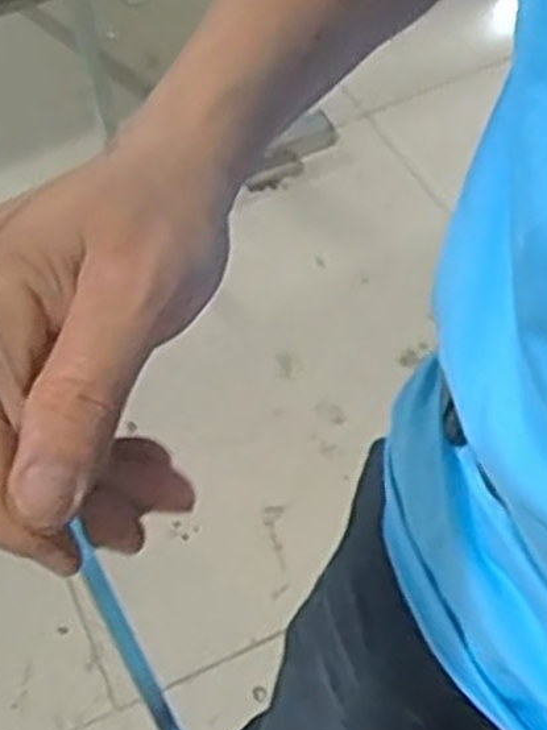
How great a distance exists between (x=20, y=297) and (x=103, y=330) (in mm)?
23

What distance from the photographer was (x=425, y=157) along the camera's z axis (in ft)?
5.082

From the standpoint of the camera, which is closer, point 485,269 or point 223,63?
point 223,63

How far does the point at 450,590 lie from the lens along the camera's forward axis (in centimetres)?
50.7

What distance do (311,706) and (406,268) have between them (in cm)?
96.4

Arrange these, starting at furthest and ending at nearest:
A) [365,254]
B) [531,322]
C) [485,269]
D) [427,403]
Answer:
[365,254]
[427,403]
[485,269]
[531,322]

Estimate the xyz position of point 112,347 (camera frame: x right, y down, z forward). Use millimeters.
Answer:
(-41, -5, 265)

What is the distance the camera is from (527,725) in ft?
1.608

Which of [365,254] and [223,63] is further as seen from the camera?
[365,254]

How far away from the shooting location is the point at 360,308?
1.535 metres

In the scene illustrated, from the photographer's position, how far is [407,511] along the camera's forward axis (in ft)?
1.773

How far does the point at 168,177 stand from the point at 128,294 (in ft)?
0.149

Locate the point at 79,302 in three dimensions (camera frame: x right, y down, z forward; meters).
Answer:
(-0.050, -0.016, 0.269)

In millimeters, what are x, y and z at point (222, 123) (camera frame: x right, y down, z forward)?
(-16, -74, 316)

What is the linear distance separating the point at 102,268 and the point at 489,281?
18.6 cm

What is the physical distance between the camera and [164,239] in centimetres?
27.9

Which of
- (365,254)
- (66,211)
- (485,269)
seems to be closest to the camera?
(66,211)

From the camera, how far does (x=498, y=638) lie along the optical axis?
1.580ft

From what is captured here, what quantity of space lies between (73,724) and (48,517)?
1135mm

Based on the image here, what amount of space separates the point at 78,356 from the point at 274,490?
1196mm

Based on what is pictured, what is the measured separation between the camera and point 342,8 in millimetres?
358

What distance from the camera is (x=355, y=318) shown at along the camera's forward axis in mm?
1533
